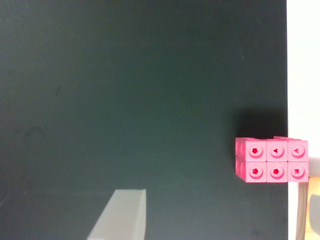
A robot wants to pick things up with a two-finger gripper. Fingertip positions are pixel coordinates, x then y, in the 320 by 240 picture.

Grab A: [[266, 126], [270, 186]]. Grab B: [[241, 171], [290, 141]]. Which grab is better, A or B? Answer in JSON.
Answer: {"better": "A", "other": "too_narrow"}

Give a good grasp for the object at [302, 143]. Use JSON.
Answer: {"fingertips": [[265, 127], [266, 185]]}

